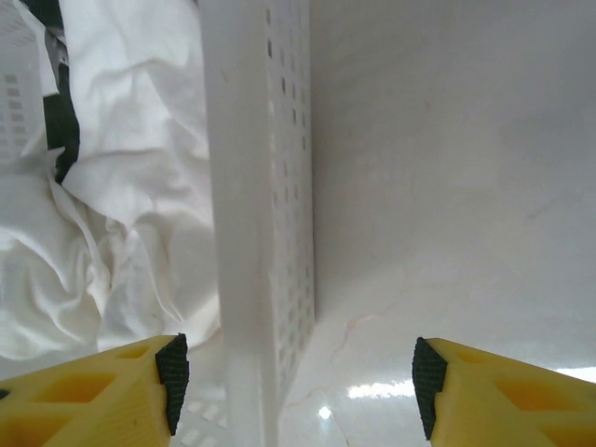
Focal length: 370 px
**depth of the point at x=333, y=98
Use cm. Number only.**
18.1

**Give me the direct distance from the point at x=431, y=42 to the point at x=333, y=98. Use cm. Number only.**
5.0

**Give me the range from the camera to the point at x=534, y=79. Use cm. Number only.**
13.7

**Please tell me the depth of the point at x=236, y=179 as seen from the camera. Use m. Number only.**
0.085

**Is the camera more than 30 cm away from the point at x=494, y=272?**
No.

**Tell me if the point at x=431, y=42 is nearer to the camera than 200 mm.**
Yes.

